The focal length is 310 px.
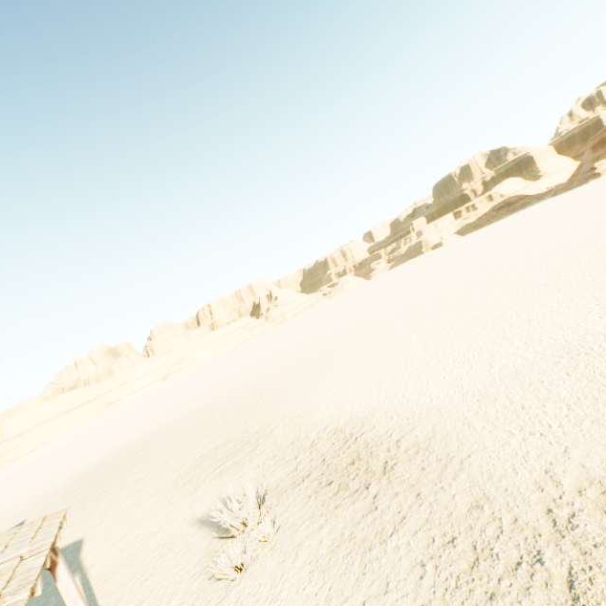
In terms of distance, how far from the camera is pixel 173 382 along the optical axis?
77073mm

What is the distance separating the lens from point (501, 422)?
750cm

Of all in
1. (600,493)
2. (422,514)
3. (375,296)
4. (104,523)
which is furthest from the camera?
(375,296)

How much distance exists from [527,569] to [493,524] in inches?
33.0

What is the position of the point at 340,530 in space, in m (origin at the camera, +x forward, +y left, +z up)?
(6.61, -0.82, -4.94)

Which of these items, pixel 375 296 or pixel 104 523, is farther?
pixel 375 296

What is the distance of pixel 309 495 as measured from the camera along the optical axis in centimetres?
826

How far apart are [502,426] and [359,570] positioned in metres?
4.56

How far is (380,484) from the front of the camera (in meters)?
7.39

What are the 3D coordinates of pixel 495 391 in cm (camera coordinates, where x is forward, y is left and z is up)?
(883, -557, -258)

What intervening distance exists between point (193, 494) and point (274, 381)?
1240 cm

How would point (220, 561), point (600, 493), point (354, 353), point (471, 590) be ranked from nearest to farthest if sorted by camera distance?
point (471, 590)
point (600, 493)
point (220, 561)
point (354, 353)

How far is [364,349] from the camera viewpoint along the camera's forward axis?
20.4m

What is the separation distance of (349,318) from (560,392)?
30.9 metres

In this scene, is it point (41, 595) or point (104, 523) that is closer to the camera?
point (41, 595)

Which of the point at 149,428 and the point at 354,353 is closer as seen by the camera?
the point at 354,353

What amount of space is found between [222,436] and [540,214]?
5913cm

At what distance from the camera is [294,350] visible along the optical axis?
113 ft

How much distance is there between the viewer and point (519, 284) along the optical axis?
1798 centimetres

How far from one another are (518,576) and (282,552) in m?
4.60

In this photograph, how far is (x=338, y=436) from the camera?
10647 mm

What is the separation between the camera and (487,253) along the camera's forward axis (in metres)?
35.9

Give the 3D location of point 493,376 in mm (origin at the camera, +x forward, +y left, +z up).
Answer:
(9676, -6038, -2338)
